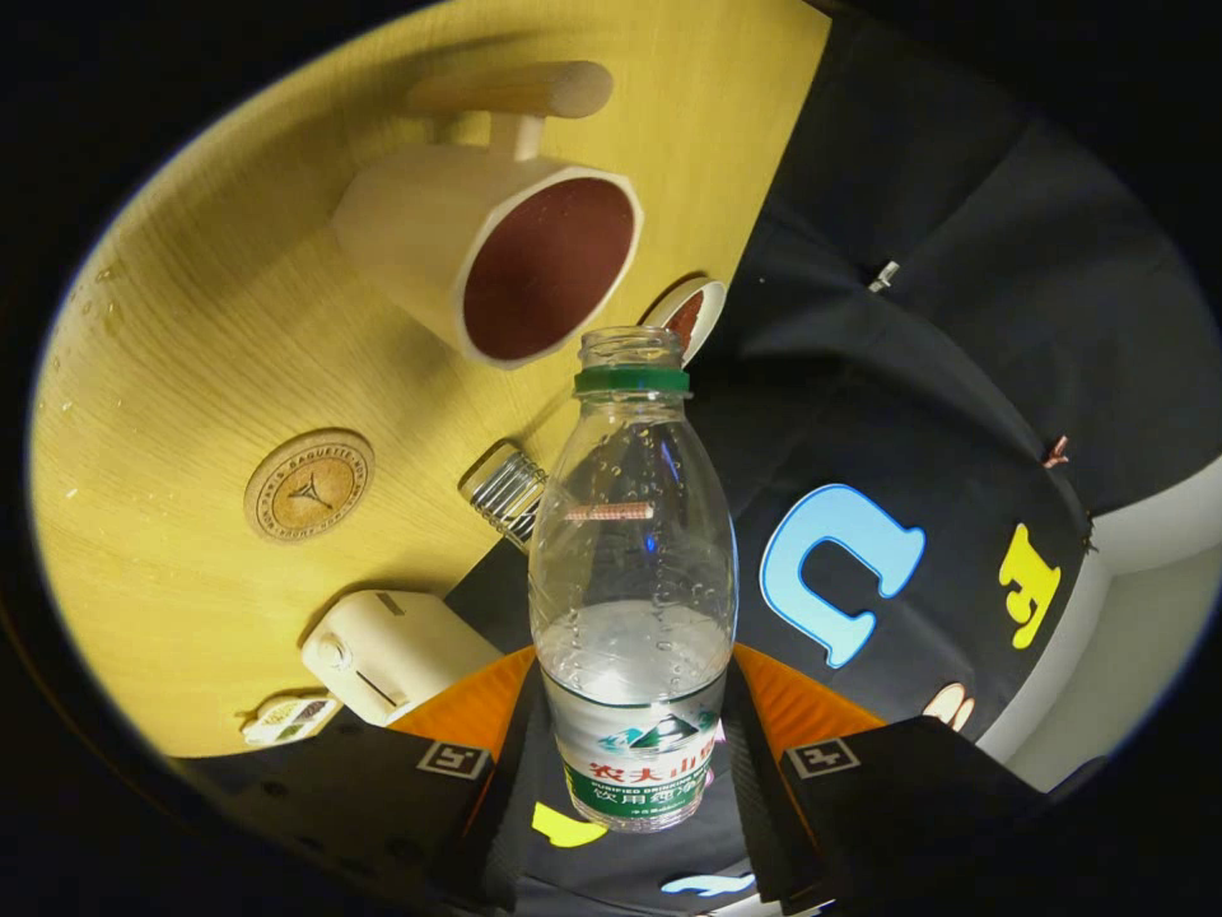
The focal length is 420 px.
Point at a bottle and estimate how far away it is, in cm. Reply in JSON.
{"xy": [634, 561], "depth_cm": 9.6}
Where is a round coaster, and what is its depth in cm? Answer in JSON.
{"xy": [309, 484], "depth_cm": 19.9}
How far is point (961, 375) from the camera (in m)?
0.792
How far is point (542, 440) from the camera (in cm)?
46.4
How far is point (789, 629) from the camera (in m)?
0.626
